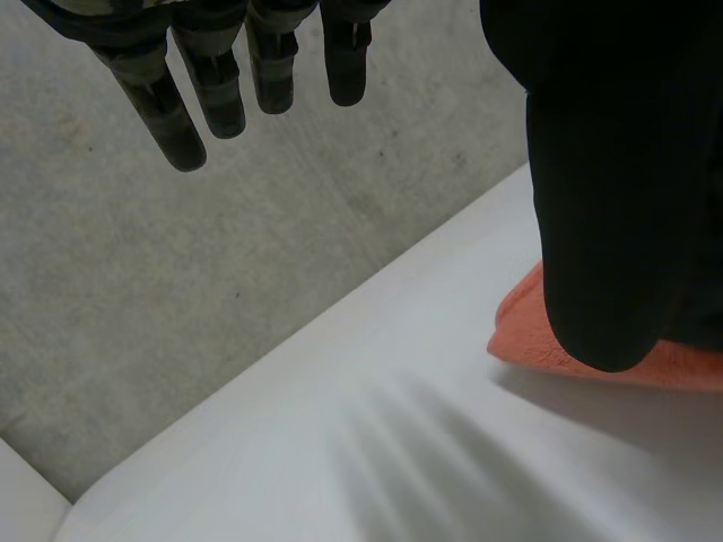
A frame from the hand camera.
Q1. Determine whether the spot at column 245, row 215 or the spot at column 450, row 384 is closer to the camera.
A1. spot at column 450, row 384

Q2. If I'm looking through this camera, how far away is the spot at column 390, row 343 (m)? Leave out the unit.
A2. 0.457

Q3. Please compute the straight-line distance between the spot at column 134, row 128 and the spot at column 375, row 92. Measure in m. Leave out the unit.
A3. 0.351

Q4. Quick one: depth of the spot at column 350, row 426 (m)? Leave out the unit.
A4. 0.365

Q5. I'd like to know the distance between the spot at column 390, row 343 and the spot at column 245, row 215. Measure in m. Leave out the unit.
A5. 0.323

